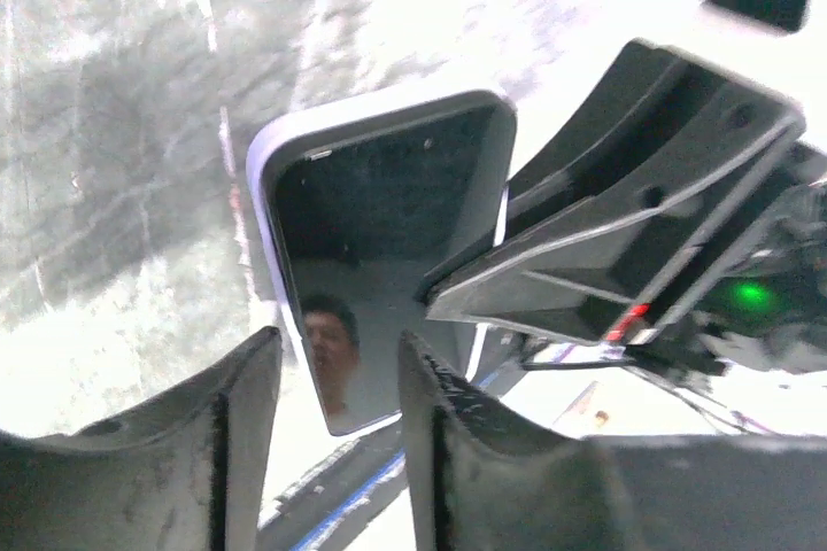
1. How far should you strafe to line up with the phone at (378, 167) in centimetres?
1.1 cm to the right.
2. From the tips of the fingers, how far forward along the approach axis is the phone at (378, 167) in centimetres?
1.9 cm.
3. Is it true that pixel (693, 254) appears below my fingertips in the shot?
No.
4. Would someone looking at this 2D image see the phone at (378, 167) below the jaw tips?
No.
